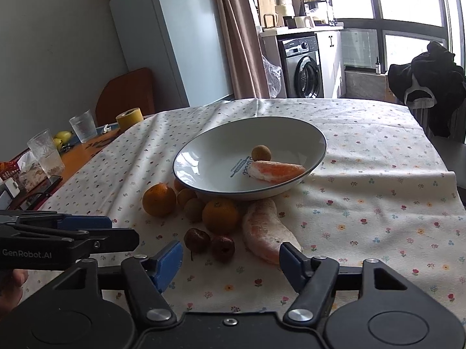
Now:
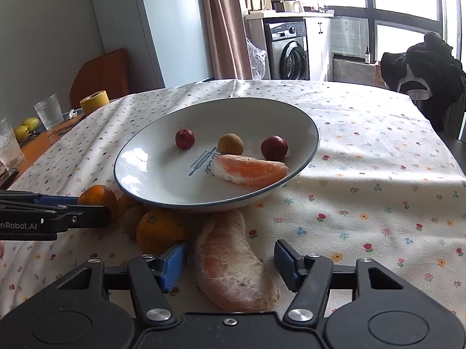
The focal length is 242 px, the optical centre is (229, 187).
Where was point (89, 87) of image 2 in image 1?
[114, 104]
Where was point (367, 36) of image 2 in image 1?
[376, 47]
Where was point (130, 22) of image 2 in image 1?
[153, 43]
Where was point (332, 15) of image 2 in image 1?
[341, 28]
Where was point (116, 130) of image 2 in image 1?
[157, 143]
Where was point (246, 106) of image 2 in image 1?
[270, 124]
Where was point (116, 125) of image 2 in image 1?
[156, 139]
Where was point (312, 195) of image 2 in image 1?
[323, 188]
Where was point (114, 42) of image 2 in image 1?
[137, 61]
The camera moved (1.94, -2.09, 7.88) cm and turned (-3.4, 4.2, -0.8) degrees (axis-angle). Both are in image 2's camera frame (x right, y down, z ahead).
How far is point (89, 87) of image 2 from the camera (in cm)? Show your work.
In image 1: (114, 104)
Lens distortion: too large to triangulate
Depth by eye ≈ 107.2 cm
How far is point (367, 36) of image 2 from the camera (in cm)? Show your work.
In image 1: (376, 47)
Lens distortion: too large to triangulate
Depth by eye ≈ 195.2 cm
